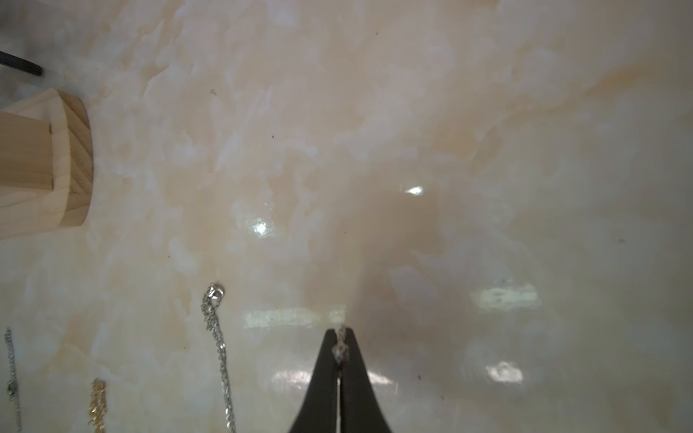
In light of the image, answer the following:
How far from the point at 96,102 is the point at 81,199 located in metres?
0.063

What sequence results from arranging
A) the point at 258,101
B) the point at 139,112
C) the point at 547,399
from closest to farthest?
1. the point at 547,399
2. the point at 258,101
3. the point at 139,112

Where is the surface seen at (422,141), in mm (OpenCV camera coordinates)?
(37, -28, 108)

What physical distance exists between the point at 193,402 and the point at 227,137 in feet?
0.469

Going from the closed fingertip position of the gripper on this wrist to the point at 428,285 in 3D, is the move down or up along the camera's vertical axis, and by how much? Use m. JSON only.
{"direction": "up", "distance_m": 0.019}

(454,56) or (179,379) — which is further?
(179,379)

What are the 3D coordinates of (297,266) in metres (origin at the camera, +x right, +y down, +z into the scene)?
(-0.021, 0.028, 0.123)

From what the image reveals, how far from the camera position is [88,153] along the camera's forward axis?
16.2 centimetres

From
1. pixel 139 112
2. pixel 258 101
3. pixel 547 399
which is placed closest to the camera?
pixel 547 399

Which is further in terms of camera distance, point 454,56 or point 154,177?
point 154,177

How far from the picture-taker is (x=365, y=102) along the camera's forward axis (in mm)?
115

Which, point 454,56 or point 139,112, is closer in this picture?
point 454,56

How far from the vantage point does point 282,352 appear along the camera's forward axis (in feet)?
0.408

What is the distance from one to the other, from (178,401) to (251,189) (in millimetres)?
125

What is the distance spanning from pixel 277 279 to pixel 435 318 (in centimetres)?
7.7

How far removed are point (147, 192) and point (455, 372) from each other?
19.1 centimetres

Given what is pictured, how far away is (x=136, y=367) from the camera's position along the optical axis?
0.498 ft

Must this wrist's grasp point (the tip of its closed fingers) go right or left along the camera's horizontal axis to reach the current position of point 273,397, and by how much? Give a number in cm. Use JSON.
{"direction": "left", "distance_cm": 3.4}

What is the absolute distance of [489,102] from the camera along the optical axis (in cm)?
10.0

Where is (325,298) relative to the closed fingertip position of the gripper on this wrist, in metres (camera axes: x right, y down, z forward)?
(-0.007, -0.009, 0.023)

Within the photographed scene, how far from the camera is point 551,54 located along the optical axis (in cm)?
9.5

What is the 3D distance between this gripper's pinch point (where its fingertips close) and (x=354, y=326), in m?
0.020

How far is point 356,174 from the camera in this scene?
0.379 feet

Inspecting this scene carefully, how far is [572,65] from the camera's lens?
9.3 centimetres

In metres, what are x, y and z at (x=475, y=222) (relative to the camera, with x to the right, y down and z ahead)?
(0.057, 0.006, 0.101)

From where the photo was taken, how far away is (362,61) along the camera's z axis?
4.55 inches

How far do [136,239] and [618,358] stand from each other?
0.240 m
